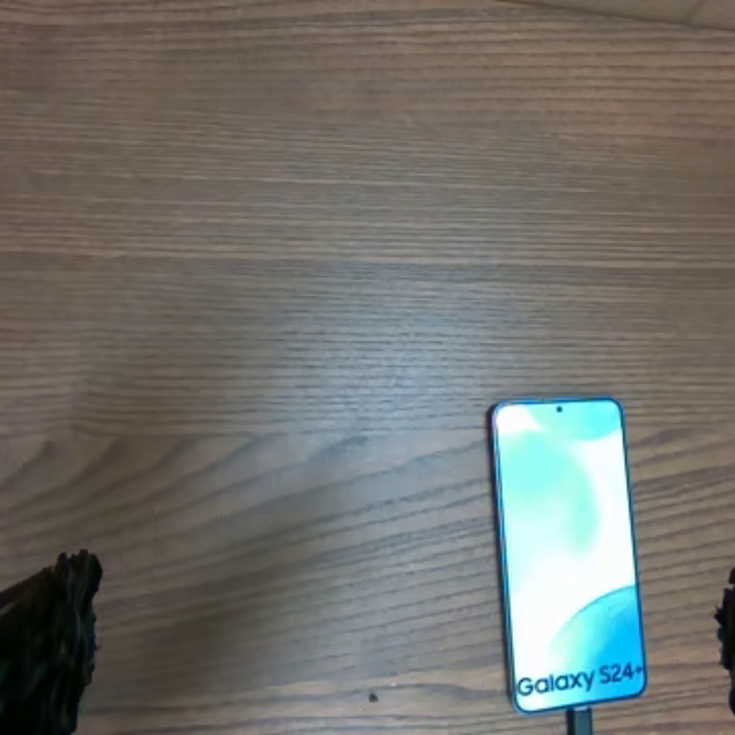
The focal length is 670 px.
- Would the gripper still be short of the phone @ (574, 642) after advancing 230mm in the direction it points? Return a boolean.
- False
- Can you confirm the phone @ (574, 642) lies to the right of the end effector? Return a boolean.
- True
